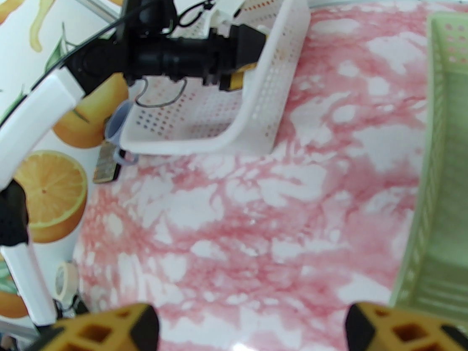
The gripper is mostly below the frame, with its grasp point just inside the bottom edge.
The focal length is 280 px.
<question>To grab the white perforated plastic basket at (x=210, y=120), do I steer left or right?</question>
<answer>left</answer>
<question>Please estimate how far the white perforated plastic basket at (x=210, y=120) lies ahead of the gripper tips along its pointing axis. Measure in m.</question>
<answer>0.392</answer>
